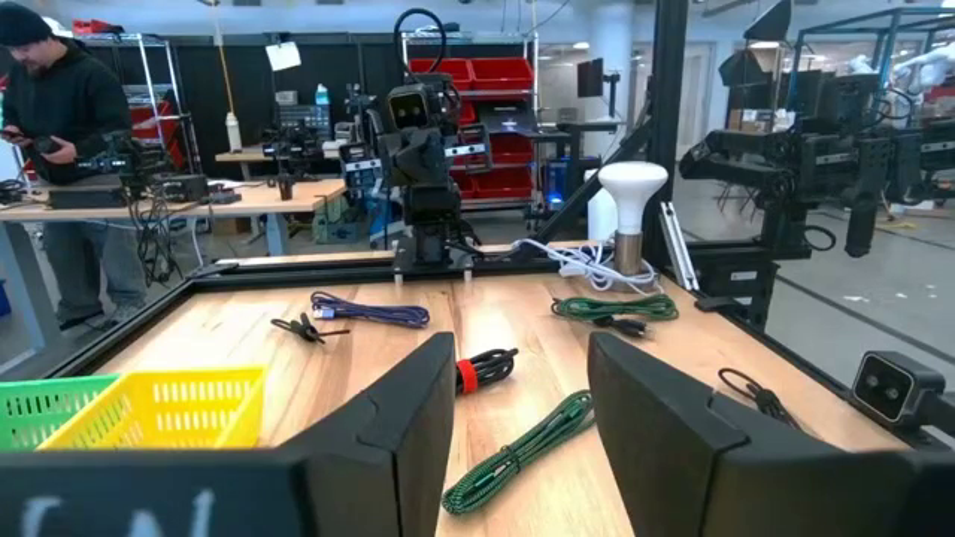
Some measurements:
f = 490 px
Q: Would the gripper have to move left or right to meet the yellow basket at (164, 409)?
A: left
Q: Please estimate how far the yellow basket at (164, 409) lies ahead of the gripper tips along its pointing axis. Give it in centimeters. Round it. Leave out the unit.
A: 23
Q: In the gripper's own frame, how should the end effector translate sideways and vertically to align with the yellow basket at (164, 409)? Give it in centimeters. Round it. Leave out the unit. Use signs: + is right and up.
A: [-27, -18]
